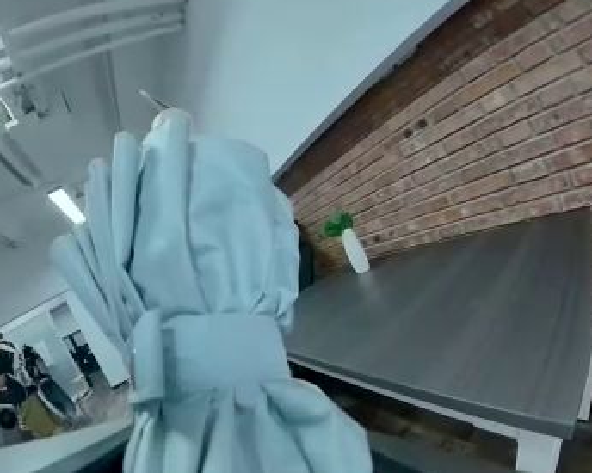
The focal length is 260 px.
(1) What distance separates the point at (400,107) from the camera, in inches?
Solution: Depth: 40.9 inches.
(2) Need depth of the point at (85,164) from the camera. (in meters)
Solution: That's 2.732 meters.
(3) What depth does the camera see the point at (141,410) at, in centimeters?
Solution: Roughly 6.4 centimeters.
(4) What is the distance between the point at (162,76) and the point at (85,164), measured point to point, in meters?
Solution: It comes to 1.586 meters.
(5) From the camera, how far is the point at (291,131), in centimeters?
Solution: 136.9 centimeters from the camera.
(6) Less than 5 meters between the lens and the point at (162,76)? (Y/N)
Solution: Y
